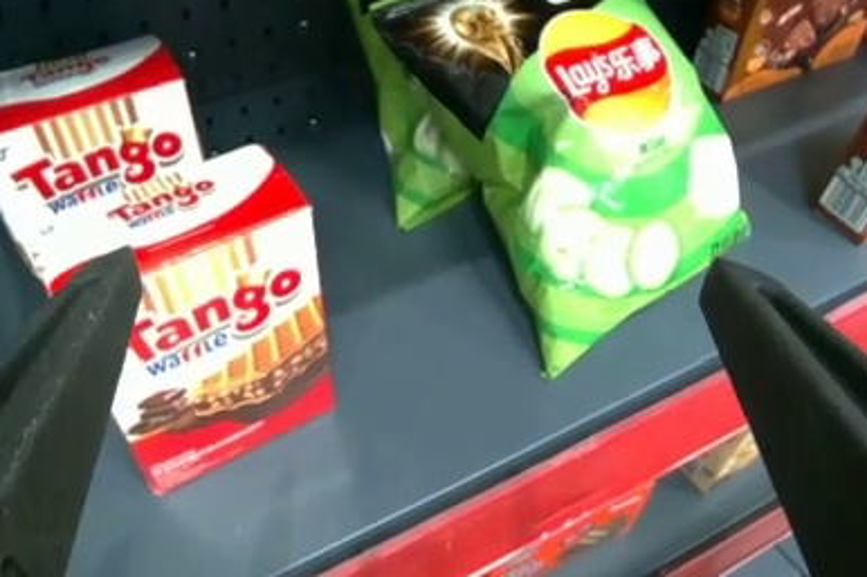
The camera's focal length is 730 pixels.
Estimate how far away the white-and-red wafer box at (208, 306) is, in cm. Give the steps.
True span ≈ 19.3 cm
Opposite edges: (81, 74), (278, 434)
Apparent span = sqrt((278 - 81)^2 + (434 - 74)^2) = 410 px
Depth = focal length * true span / apparent span = 730 * 19.3 / 410 = 34.4 cm
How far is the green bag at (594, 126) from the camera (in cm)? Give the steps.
True span ≈ 12.2 cm
Opposite edges: (482, 181), (696, 77)
Apparent span = sqrt((696 - 482)^2 + (181 - 77)^2) = 238 px
Depth = focal length * true span / apparent span = 730 * 12.2 / 238 = 37.4 cm
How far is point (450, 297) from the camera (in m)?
0.427
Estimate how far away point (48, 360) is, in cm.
9.4
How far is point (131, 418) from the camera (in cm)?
29.4
